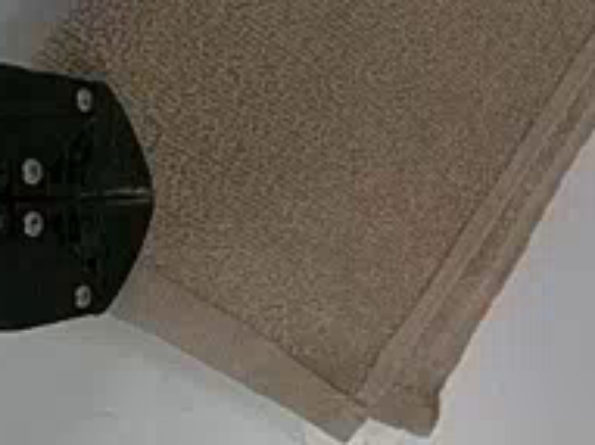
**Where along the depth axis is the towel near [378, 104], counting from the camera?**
22.4 cm

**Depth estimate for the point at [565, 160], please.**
24.0 cm

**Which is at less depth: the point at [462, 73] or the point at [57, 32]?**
The point at [57, 32]

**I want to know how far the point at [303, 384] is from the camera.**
23.9 cm

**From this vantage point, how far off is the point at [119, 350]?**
22.4 cm

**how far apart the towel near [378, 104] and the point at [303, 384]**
10.0 cm

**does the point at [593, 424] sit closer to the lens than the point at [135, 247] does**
No

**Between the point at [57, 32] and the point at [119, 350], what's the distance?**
9.9 cm

